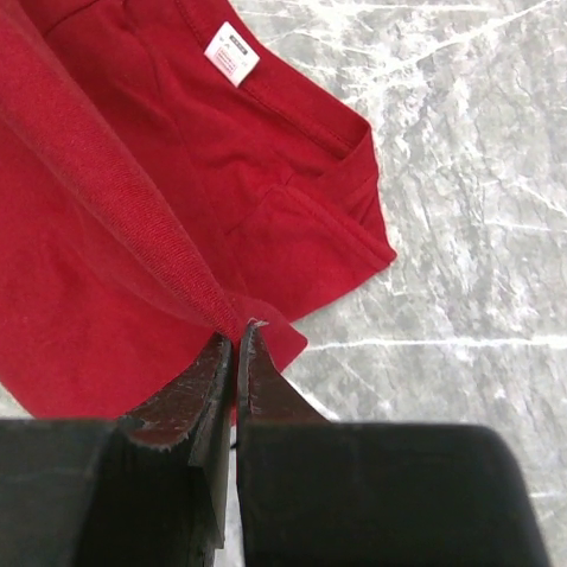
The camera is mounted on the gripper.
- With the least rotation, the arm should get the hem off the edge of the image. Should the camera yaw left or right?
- Right
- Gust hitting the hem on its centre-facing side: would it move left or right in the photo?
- Left
